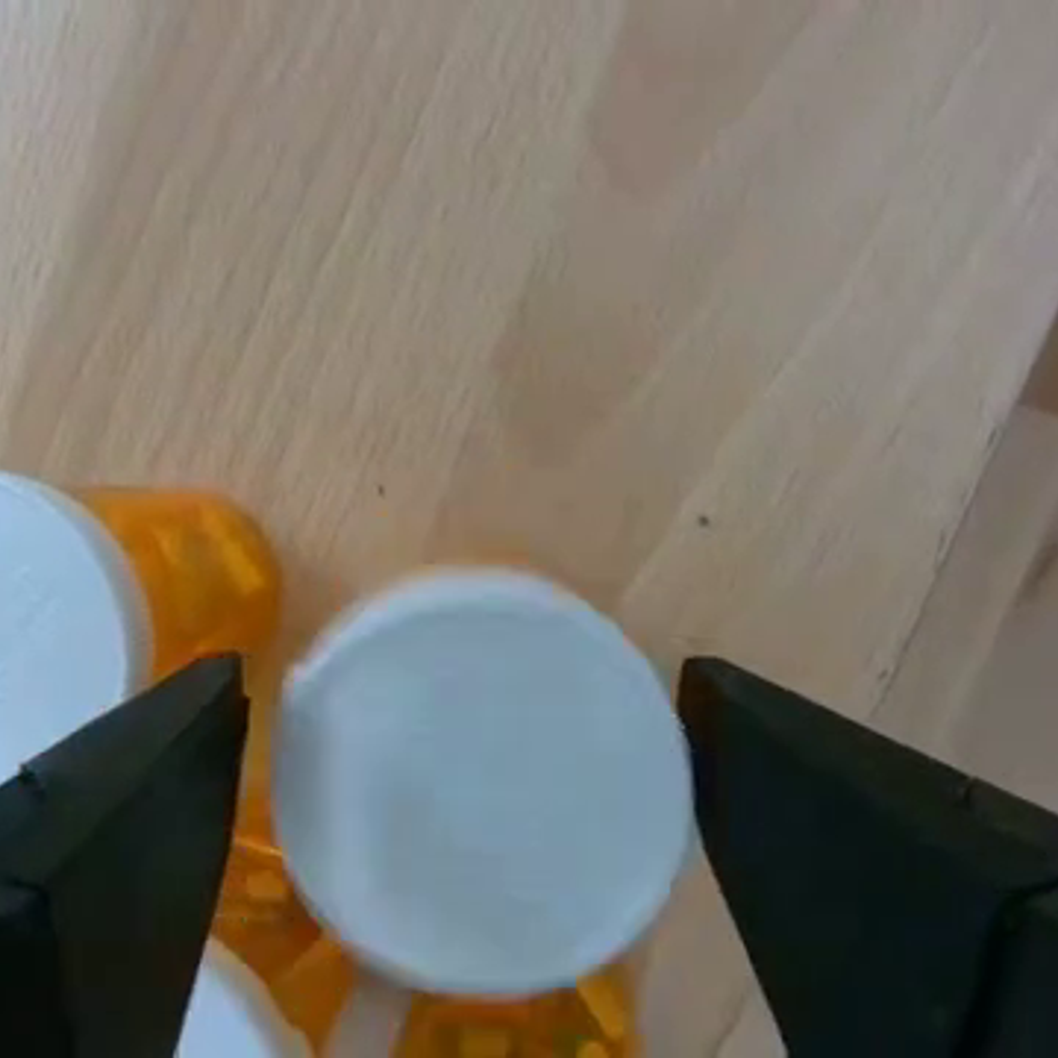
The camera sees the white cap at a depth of 9 cm.
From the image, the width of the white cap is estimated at 4 cm.
